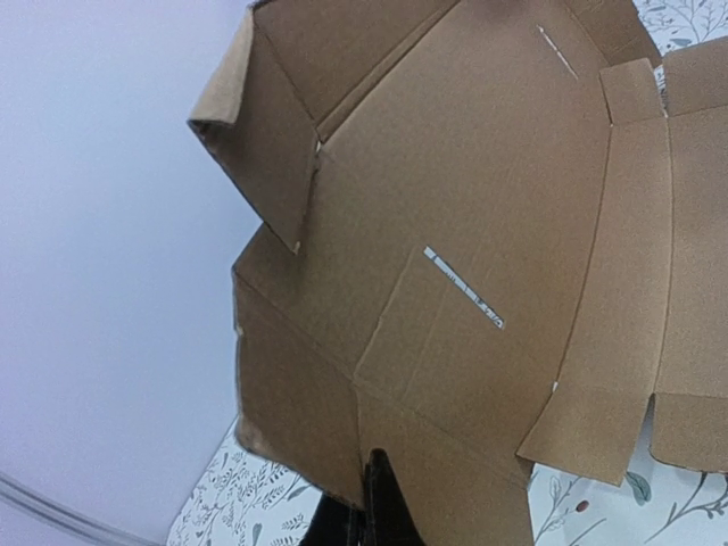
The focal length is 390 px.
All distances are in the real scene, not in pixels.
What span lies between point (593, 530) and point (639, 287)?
14.6 cm

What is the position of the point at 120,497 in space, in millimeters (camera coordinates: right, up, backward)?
(-380, -365, -457)

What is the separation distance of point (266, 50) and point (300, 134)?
0.034m

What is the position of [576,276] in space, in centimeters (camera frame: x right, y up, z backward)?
(13.6, -0.6, -21.9)

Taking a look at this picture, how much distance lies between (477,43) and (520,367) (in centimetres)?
18.2

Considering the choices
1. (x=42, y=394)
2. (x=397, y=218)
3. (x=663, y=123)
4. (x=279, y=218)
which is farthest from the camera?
(x=42, y=394)

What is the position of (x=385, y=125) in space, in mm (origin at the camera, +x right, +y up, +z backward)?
(10, 58, -153)

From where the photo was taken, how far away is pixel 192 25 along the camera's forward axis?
449 mm

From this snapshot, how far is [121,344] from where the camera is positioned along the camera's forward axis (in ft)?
1.495

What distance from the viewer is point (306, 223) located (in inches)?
5.09

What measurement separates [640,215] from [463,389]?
0.191 metres

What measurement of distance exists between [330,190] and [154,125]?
1.448 feet

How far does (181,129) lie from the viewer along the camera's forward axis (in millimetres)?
467

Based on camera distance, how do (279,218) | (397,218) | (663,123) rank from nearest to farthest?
(279,218), (397,218), (663,123)

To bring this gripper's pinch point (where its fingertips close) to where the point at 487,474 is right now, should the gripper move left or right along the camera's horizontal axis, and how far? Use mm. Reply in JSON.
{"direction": "right", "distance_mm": 57}

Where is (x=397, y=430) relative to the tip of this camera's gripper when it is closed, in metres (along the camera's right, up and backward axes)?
(0.013, -0.006, -0.037)

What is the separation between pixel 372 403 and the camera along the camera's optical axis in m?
0.129

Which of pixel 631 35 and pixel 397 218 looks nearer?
pixel 397 218

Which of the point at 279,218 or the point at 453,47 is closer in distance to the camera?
the point at 279,218

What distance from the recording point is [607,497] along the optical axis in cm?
15.5

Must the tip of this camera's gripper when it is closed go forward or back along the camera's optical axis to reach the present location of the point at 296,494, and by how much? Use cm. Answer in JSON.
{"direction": "back", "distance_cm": 2.2}

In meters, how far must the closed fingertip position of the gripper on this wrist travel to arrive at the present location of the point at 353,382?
0.039

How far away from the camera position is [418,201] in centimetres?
15.8

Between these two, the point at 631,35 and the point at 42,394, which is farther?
the point at 42,394

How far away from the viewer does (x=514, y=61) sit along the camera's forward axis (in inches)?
8.40

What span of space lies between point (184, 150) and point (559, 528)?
1.829ft

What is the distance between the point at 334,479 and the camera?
7.2 centimetres
